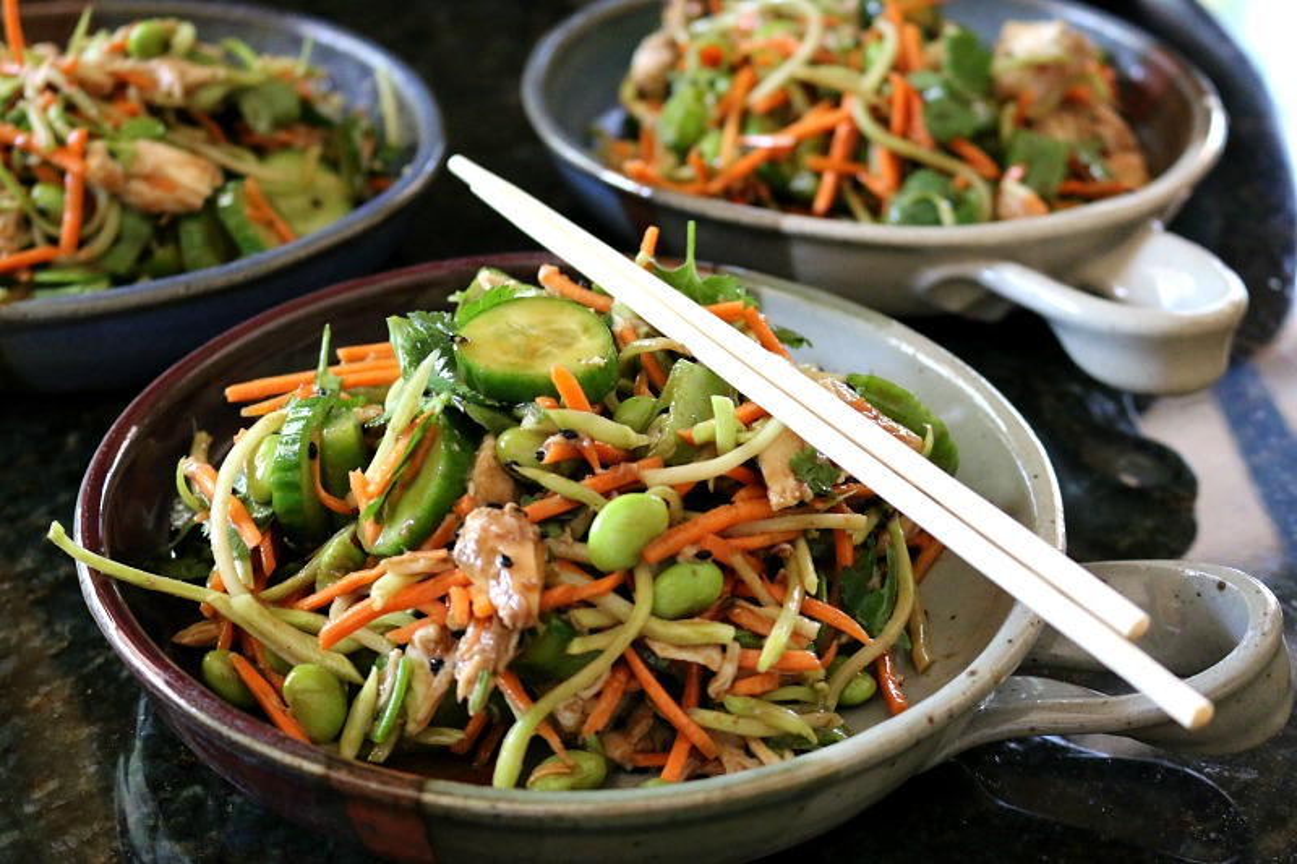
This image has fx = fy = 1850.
what depth is the green edamame bean seen at (571, 778) at
[cm] -> 40.9
The bowl rim seen at (543, 804) nearer to the lens than point (125, 723)? -> Yes.
Give me the depth of the pair of chopsticks. [cm] -> 42.3
Depth reading at the cucumber slice seen at (535, 349), in cm? -> 45.0
How far away does the shredded carrot stick seen at (302, 378) sit from the point where this was shot, in cm? -> 48.6
So how far away from us is point (950, 252) in this picture, in cm? -> 58.6
